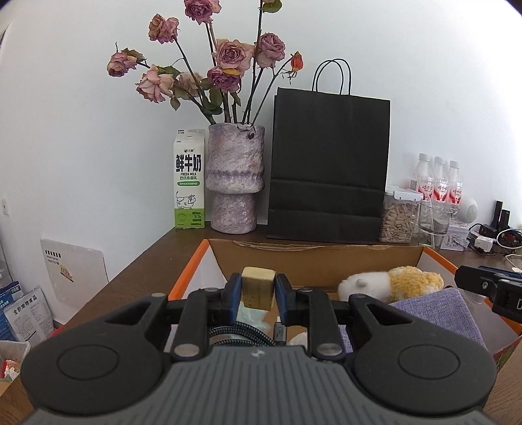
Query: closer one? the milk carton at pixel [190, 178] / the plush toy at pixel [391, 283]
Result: That would be the plush toy.
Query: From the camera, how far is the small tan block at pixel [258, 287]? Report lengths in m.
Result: 0.140 meters, roughly.
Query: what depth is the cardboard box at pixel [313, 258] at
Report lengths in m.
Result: 0.320 meters.
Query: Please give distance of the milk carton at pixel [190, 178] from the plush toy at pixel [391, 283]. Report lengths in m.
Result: About 0.456 meters, straight-line.
